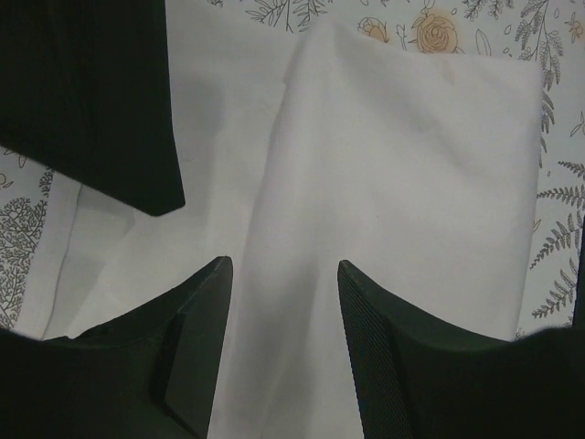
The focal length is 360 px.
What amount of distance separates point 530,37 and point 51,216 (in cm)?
29.3

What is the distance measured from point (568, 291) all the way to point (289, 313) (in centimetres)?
17.5

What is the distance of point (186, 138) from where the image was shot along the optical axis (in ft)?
0.609

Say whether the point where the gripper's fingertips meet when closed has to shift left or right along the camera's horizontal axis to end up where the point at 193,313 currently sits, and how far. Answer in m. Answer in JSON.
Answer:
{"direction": "left", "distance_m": 0.022}

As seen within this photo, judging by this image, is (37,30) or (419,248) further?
(419,248)

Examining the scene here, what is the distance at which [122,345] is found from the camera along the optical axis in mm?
60

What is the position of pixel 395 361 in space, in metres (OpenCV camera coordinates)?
(0.021, 0.027, 0.069)

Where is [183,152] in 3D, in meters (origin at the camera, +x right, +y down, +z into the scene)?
(-0.053, -0.036, 0.185)

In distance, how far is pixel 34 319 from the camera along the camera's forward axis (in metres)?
0.173

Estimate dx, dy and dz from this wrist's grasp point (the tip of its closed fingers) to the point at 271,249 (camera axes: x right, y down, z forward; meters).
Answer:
(-0.006, -0.004, 0.043)

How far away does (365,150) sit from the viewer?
207 millimetres

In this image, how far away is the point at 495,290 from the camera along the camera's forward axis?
0.216 meters

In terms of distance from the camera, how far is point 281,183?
0.194 meters

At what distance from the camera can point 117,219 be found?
0.180 m

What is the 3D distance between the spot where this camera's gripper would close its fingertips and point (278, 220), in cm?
4.8

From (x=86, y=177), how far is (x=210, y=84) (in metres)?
0.109

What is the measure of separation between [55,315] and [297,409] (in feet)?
0.436

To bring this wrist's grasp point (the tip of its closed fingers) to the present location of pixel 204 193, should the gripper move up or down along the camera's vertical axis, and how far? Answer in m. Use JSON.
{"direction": "up", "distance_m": 0.033}

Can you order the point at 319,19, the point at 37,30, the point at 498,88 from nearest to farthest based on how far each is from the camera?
the point at 37,30, the point at 319,19, the point at 498,88

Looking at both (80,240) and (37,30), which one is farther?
(80,240)

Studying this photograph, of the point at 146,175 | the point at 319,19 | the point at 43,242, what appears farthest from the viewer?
the point at 319,19

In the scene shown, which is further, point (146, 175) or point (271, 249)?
point (271, 249)

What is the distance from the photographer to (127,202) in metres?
0.110

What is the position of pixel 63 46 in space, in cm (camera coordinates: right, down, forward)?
(-5.1, -4.0, 8.1)

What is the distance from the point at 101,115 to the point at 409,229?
0.169m

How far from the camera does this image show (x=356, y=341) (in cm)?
10.8

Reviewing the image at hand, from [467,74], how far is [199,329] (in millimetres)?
217
